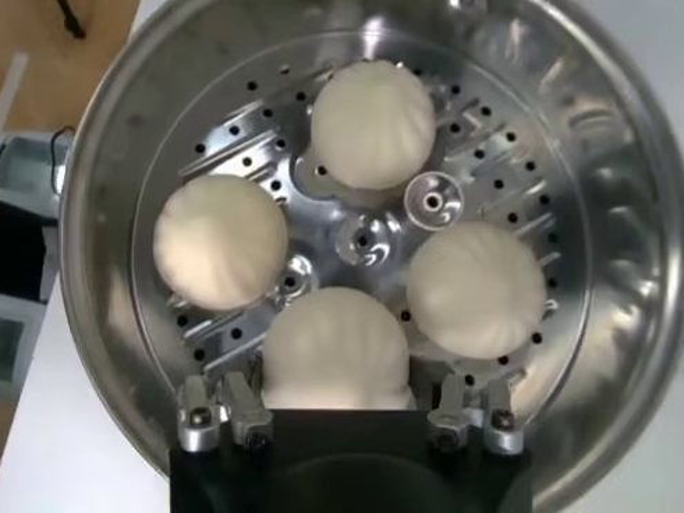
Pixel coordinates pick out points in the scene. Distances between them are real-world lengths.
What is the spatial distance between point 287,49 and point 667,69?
16.00 inches

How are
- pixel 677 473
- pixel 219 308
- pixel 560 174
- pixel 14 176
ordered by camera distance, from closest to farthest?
pixel 219 308 → pixel 560 174 → pixel 677 473 → pixel 14 176

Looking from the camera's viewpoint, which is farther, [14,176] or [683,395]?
[14,176]

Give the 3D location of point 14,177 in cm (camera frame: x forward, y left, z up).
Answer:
(99.5, 74.0, 17.8)

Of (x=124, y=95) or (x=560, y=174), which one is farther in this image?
(x=560, y=174)

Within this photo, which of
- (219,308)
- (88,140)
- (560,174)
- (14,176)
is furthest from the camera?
(14,176)

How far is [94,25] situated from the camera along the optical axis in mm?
1300

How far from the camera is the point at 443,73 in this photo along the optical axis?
30.3 cm

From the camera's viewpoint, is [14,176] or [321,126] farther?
[14,176]

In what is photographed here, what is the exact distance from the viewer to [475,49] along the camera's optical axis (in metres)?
0.29

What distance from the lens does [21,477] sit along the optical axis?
14.94 inches

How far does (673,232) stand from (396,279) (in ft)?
0.45

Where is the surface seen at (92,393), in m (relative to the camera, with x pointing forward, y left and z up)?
(0.397, 0.223, -0.123)

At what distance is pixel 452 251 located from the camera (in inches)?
9.93

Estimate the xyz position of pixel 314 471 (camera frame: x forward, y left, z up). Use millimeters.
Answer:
(131, 8, -62)

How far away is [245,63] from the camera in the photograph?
299 mm

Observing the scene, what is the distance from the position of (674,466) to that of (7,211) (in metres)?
1.01

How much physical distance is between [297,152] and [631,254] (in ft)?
0.63

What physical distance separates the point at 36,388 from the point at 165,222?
27.4 centimetres

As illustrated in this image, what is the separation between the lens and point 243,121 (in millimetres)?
294

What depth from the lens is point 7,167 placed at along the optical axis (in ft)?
3.20

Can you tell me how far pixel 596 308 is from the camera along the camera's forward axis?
0.863ft
